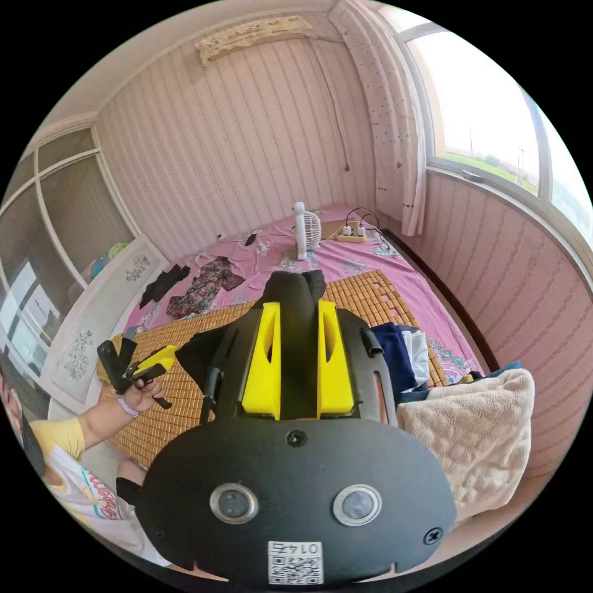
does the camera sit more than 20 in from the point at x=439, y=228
yes

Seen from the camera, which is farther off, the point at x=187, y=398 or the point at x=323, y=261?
Looking at the point at x=187, y=398 and the point at x=323, y=261, the one further back is the point at x=323, y=261.

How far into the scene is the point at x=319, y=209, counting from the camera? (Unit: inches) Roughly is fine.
The image puts the point at x=319, y=209 at a depth of 60 in.

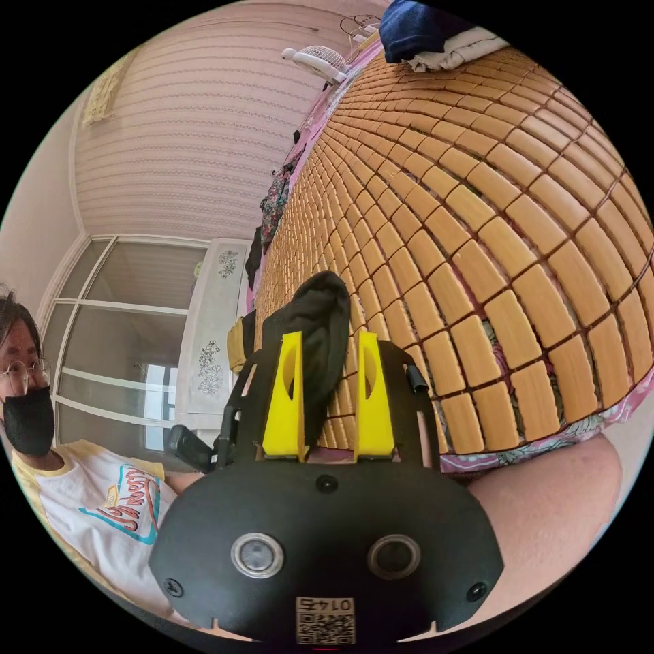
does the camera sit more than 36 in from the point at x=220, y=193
yes

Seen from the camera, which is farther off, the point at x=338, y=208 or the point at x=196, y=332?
Looking at the point at x=338, y=208 and the point at x=196, y=332, the one further back is the point at x=196, y=332.

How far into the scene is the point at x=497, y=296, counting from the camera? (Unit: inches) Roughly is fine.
The image puts the point at x=497, y=296 at a depth of 3 in.

